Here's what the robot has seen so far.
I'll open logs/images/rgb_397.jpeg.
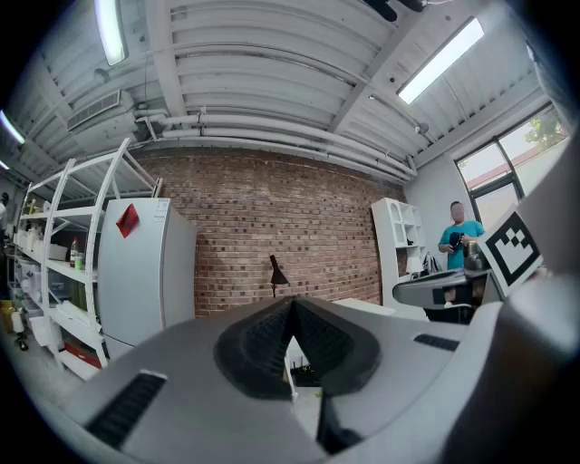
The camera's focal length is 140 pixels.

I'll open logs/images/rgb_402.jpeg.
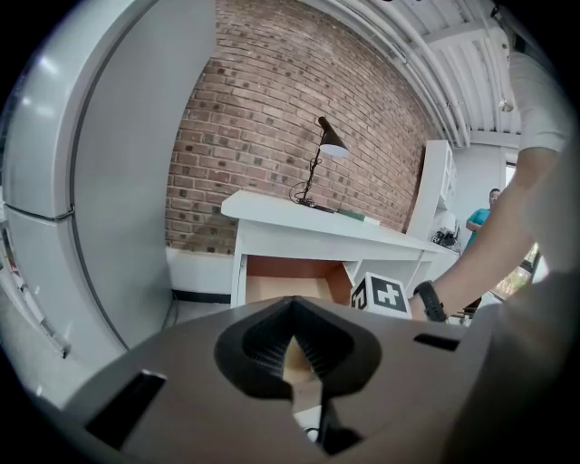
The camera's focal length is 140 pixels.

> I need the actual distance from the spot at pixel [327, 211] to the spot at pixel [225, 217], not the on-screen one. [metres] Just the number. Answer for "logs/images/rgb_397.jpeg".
1.13
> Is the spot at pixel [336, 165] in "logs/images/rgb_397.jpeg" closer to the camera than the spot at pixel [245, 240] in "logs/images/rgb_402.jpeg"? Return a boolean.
False
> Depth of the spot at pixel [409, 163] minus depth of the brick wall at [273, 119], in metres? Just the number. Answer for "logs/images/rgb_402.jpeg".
0.49
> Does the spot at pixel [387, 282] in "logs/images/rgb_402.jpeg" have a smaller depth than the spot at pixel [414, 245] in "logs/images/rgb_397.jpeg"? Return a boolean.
True
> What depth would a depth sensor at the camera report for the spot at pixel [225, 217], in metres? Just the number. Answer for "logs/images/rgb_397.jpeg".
1.23
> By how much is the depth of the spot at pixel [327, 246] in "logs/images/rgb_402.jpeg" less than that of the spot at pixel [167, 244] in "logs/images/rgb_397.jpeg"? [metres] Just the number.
0.31
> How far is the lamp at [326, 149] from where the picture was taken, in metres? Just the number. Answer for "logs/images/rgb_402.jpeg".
0.58
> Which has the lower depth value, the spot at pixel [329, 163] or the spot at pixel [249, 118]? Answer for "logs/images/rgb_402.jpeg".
spot at pixel [249, 118]
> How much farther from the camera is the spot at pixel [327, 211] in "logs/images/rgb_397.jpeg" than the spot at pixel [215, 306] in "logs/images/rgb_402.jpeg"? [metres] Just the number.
0.84
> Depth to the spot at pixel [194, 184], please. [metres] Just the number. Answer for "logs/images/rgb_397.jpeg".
1.20
